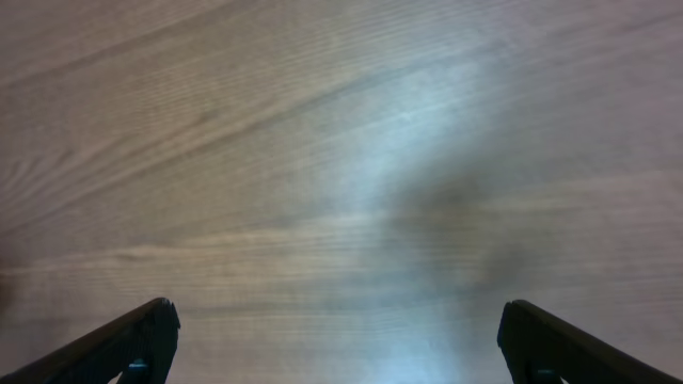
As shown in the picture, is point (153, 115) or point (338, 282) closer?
point (338, 282)

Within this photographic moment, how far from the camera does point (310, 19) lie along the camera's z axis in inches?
12.00

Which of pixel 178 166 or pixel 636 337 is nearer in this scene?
pixel 636 337

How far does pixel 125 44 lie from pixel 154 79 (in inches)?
2.00

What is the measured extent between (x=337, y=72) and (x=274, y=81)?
60 millimetres

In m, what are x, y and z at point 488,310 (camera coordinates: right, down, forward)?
(0.127, 0.102, 0.292)

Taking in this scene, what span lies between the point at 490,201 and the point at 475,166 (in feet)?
0.10

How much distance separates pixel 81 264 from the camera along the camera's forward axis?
40.1cm

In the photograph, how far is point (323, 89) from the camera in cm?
30.8

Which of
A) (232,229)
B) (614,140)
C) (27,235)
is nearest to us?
(614,140)

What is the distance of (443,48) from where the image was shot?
0.28m

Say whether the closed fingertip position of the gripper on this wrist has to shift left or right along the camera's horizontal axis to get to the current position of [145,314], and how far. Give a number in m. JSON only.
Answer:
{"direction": "left", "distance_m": 0.045}

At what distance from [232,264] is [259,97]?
16.7 cm

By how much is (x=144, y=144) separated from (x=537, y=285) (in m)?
0.40

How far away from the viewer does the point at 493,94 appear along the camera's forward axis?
274mm

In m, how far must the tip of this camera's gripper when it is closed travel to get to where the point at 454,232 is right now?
0.22

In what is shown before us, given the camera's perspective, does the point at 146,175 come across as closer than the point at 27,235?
Yes

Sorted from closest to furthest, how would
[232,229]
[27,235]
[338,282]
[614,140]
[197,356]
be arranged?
[614,140], [338,282], [232,229], [197,356], [27,235]

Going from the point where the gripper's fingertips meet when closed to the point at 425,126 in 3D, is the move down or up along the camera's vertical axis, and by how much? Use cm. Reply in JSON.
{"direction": "up", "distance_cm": 8.9}

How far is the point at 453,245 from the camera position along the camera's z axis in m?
0.29

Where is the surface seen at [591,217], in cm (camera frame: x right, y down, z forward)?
(19.6, 2.0, 26.5)

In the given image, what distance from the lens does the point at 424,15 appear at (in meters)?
0.28

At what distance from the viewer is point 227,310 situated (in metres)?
0.36

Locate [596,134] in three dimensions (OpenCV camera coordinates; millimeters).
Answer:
(195, -42, 259)

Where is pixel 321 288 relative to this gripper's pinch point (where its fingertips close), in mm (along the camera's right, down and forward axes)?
(-16, 58, 233)

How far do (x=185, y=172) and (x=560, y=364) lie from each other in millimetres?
352

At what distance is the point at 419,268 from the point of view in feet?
0.99
